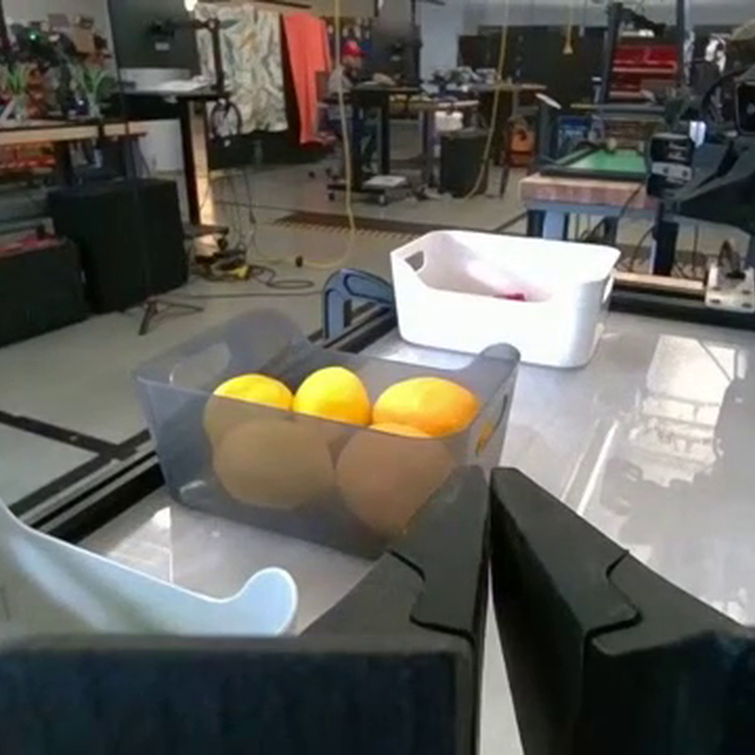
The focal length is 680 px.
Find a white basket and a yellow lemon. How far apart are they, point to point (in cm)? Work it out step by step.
White basket: at (460, 269), depth ≈ 72.2 cm
Yellow lemon: at (330, 397), depth ≈ 41.9 cm
Offset in the image plane ≈ 15.9 cm
Depth offset = 72.2 − 41.9 = 30.3 cm
Distance = √(offset in the image plane² + depth offset²) = √(15.9² + 30.3²) = 34.2 cm
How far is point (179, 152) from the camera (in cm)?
398.3
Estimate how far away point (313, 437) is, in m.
0.332
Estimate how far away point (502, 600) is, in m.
0.089
